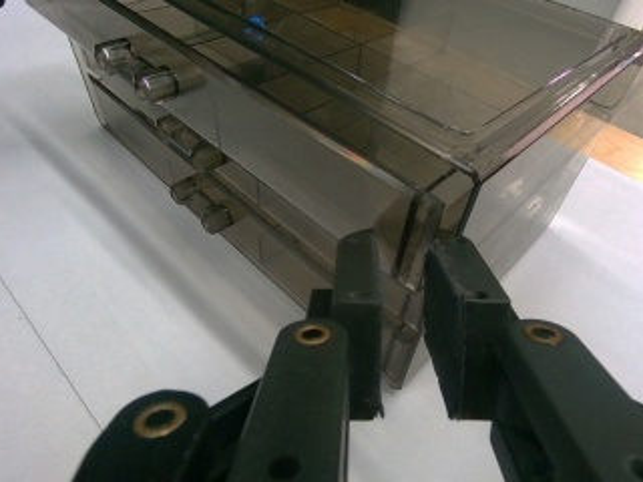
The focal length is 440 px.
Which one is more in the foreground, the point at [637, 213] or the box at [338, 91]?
The box at [338, 91] is closer to the camera.

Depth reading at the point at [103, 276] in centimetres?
Approximately 19.7 cm.

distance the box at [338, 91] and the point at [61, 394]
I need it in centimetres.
It's about 14.5 cm.

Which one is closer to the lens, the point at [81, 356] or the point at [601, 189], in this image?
The point at [81, 356] is closer to the camera.

